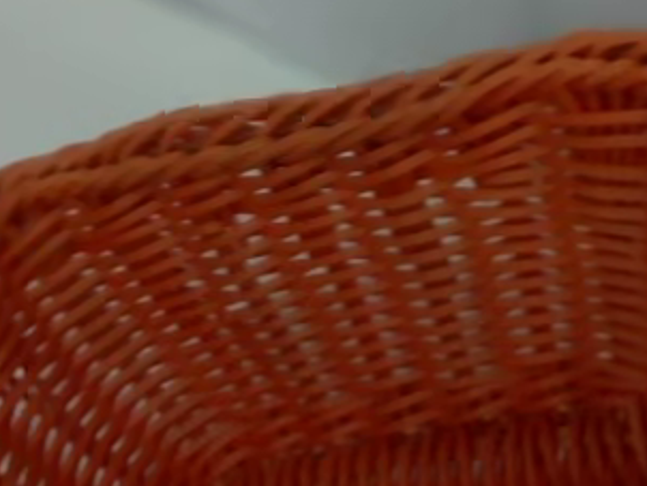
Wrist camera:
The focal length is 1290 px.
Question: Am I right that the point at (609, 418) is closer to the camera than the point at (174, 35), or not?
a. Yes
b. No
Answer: a.

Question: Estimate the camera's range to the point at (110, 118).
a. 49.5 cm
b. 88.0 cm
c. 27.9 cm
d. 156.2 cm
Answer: a.

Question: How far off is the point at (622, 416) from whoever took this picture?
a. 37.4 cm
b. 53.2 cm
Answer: a.

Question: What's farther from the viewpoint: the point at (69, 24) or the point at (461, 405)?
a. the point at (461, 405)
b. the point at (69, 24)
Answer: b.

